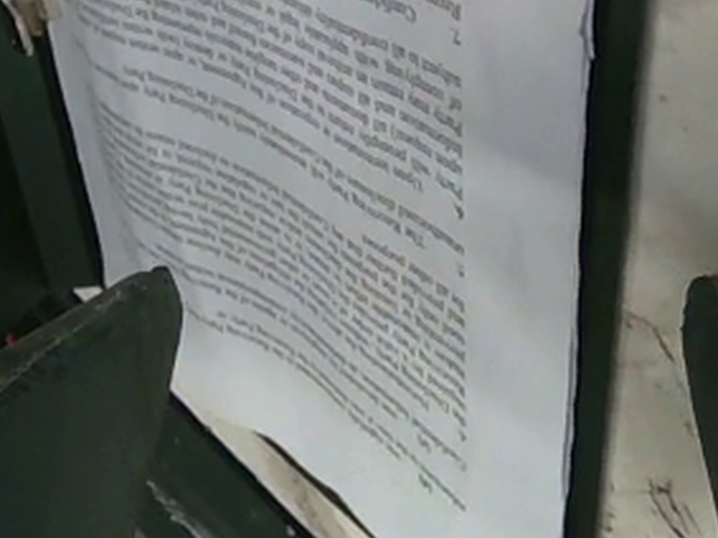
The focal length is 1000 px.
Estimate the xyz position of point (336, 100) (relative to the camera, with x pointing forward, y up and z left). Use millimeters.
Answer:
(201, 34, 4)

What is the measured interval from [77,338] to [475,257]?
3.32 inches

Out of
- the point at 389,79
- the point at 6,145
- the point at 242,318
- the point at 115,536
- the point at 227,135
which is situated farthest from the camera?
the point at 6,145

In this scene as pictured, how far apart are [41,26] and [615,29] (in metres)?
0.223

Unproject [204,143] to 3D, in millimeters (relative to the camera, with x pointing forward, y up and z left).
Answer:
(260, 33, 39)

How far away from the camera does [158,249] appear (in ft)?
1.036

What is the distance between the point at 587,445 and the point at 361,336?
0.069 metres

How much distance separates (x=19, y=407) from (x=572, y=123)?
87 millimetres

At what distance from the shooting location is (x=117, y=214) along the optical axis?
333 millimetres

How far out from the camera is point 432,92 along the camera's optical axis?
0.563ft

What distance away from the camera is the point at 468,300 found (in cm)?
19.3

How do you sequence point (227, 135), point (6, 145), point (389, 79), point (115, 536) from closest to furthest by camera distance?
point (115, 536)
point (389, 79)
point (227, 135)
point (6, 145)

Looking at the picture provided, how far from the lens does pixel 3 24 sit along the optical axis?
12.40 inches

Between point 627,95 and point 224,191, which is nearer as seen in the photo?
point 627,95

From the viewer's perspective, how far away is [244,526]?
0.380 m

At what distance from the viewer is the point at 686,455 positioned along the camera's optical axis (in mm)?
167

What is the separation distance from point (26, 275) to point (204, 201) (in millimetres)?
124

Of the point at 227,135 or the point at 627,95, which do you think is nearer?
the point at 627,95

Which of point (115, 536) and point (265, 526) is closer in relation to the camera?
point (115, 536)

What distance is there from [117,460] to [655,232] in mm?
83

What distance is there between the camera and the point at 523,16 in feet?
0.478

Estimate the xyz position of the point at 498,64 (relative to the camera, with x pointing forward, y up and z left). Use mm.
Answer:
(155, 32, -22)

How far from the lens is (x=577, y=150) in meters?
0.150
